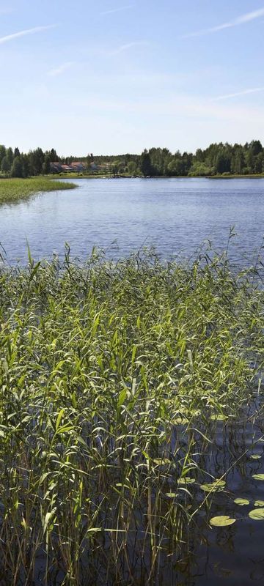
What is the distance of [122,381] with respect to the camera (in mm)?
6227

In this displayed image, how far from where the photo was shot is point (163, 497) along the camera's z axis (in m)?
7.04

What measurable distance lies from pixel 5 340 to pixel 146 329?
105 inches

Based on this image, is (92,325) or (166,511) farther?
(92,325)

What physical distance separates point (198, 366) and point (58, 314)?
9.47ft

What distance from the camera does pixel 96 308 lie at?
1159 centimetres

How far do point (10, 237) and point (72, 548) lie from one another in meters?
32.0

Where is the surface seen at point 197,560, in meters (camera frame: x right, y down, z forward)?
(0.70, 2.87, 6.17)

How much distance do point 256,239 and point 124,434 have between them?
1202 inches

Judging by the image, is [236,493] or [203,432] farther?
[203,432]

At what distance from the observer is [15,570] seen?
5785mm

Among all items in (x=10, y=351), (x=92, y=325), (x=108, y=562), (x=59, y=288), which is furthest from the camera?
(x=59, y=288)

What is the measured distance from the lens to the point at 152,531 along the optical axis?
5.89 m

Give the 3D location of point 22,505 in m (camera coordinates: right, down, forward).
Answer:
(-1.13, 2.20, 5.97)

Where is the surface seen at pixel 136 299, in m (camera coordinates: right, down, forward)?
(0.09, 0.15, 12.66)

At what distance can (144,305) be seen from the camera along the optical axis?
11602 millimetres

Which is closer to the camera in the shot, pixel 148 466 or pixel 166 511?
pixel 148 466

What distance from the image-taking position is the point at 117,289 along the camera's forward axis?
13.0 m

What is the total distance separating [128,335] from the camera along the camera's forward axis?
10.6 metres

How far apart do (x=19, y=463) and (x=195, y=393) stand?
225 cm

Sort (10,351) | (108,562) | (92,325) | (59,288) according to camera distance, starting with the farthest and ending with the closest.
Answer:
(59,288) > (92,325) > (10,351) > (108,562)

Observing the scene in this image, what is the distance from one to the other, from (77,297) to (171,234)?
25.3 metres

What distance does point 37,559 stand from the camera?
20.1 feet
